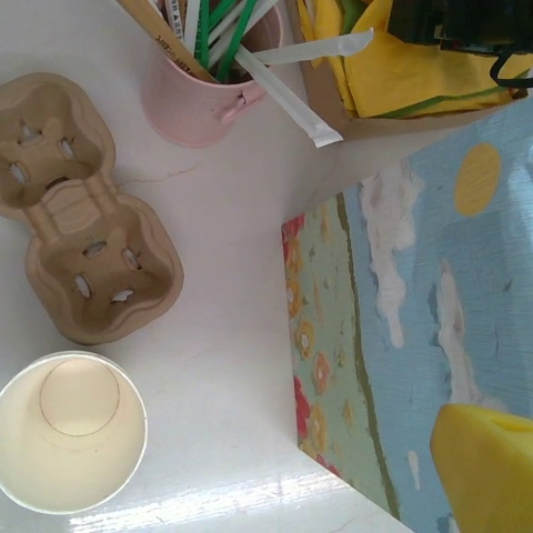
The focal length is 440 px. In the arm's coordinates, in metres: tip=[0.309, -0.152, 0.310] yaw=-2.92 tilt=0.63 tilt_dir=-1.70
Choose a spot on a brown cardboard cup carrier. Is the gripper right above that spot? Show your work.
Brown cardboard cup carrier: pixel (32, 143)
Going straight down, the gripper lands at: (130, 352)
Offset right in the picture ≈ -0.085 m
Offset up in the picture ≈ 0.175 m
Picture right, in the arm's axes = (cos(yaw), sin(yaw)) = (cos(-2.92), sin(-2.92)) = (-0.976, -0.220)
Picture up, in the arm's axes = (-sin(yaw), cos(yaw)) = (0.220, -0.976)
Move = offset right * picture right + offset up * picture up = -0.085 * (-0.976, -0.220) + 0.175 * (0.220, -0.976) = (0.121, -0.152) m
Target = tip + move = (0.309, -0.152) + (0.121, -0.152) = (0.430, -0.304) m
Distance to move = sqrt(0.121^2 + (-0.152)^2) = 0.194 m
Lined up (within 0.02 m)? 0.194 >= 0.02, so no
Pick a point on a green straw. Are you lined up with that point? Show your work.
Green straw: pixel (222, 74)
Going straight down, the gripper lands at: (130, 352)
Offset right in the picture ≈ 0.067 m
Offset up in the picture ≈ 0.223 m
Picture right, in the arm's axes = (cos(yaw), sin(yaw)) = (cos(-2.92), sin(-2.92)) = (-0.976, -0.220)
Picture up, in the arm's axes = (-sin(yaw), cos(yaw)) = (0.220, -0.976)
Move = offset right * picture right + offset up * picture up = 0.067 * (-0.976, -0.220) + 0.223 * (0.220, -0.976) = (-0.016, -0.232) m
Target = tip + move = (0.309, -0.152) + (-0.016, -0.232) = (0.293, -0.384) m
Distance to move = sqrt((-0.016)^2 + (-0.232)^2) = 0.233 m
Lined up (within 0.02 m)? 0.233 >= 0.02, so no
